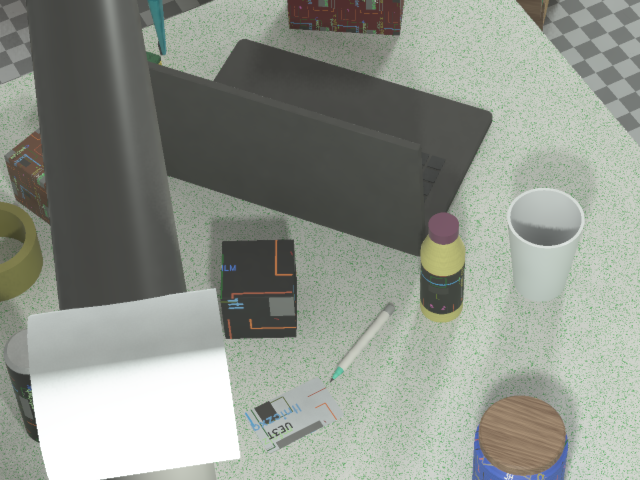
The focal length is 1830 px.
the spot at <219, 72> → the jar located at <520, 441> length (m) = 0.64
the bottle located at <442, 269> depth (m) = 1.81
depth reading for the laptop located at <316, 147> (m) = 1.83
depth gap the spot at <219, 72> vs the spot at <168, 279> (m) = 1.05
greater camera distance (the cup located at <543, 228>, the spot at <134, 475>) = cup located at <543, 228>
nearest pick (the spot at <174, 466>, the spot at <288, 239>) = spot at <174, 466>
